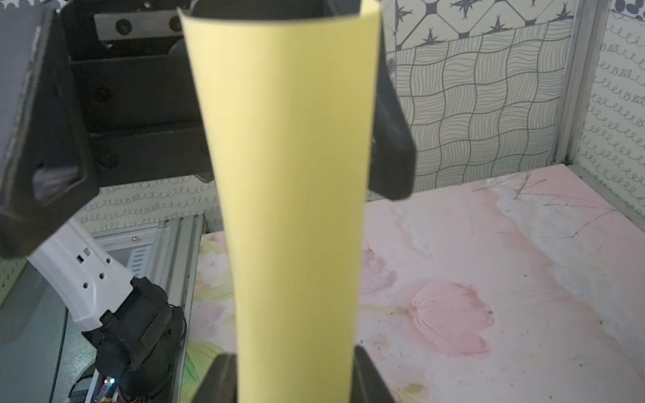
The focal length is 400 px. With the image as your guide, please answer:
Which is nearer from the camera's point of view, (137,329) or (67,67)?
(67,67)

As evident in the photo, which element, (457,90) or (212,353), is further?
(457,90)

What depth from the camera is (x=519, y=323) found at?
22.95 inches

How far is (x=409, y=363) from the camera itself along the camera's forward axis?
0.55m

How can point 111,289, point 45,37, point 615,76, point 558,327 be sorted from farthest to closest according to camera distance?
point 615,76, point 558,327, point 111,289, point 45,37

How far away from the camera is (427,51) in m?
0.69

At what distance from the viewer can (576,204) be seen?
73.4 cm

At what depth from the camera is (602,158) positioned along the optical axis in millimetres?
771

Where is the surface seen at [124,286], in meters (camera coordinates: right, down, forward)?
(-0.240, 0.093, 0.483)

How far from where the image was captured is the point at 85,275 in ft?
1.46

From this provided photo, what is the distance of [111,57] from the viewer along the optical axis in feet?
0.47

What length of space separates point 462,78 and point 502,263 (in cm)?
30.2

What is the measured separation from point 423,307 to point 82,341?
1.658ft

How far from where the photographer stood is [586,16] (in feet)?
2.25

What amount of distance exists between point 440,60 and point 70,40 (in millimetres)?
667

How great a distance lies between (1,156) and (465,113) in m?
0.79

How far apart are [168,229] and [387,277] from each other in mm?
425

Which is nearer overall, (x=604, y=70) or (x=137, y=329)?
(x=137, y=329)

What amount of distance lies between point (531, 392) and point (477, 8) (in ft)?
1.71

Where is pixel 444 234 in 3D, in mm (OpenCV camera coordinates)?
(202, 46, 712)

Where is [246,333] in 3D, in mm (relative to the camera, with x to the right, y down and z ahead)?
(-11, 17, 58)

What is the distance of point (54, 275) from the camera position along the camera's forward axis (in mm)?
427

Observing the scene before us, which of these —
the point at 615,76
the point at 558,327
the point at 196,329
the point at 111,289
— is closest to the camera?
the point at 111,289
